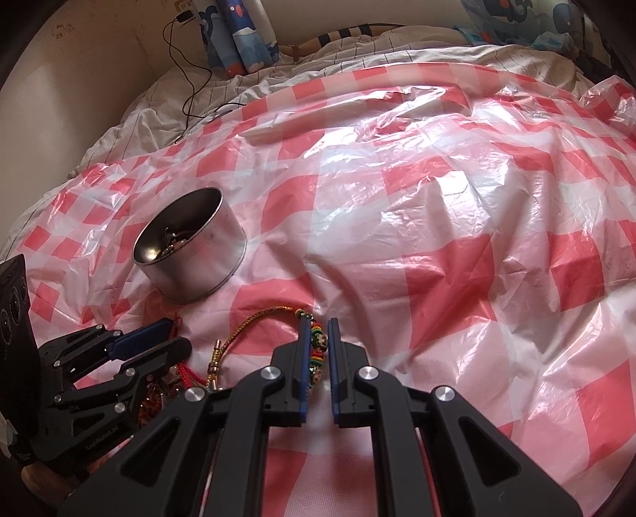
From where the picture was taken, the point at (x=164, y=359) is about 122 millimetres away.
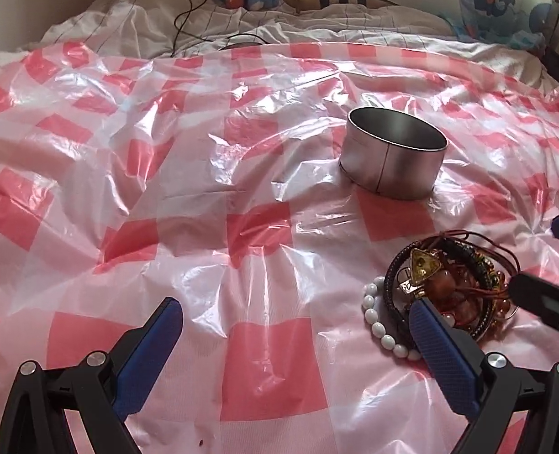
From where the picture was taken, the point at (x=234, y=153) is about 247 millimetres away.
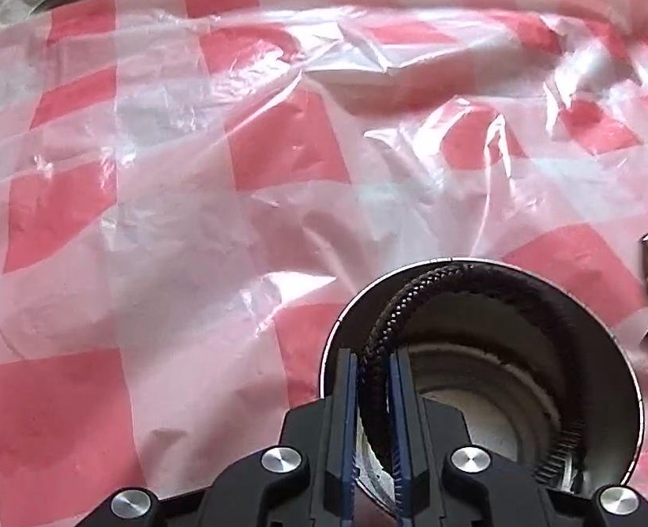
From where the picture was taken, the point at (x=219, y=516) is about 65 millimetres away.
